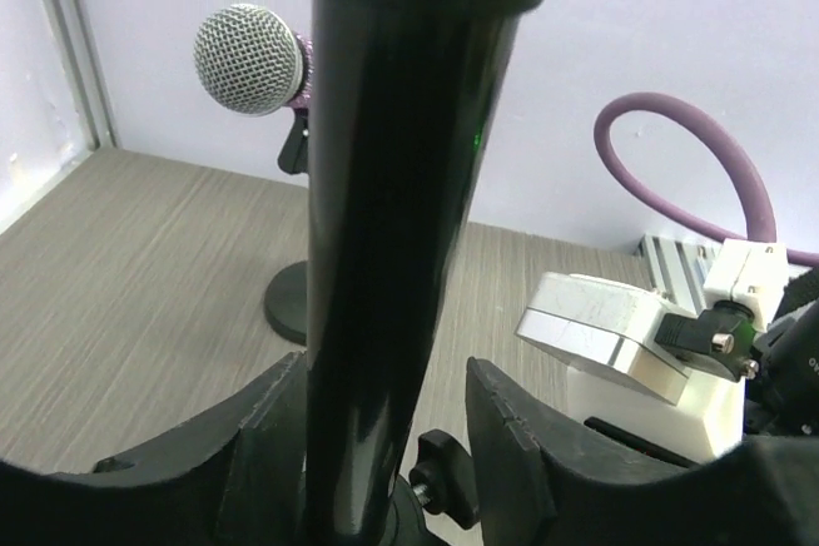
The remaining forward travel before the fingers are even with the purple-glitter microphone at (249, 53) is 6.7 inches.
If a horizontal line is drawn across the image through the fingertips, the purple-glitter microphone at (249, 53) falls above it.
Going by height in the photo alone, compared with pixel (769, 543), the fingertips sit higher.
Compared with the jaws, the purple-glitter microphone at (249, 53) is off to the left.
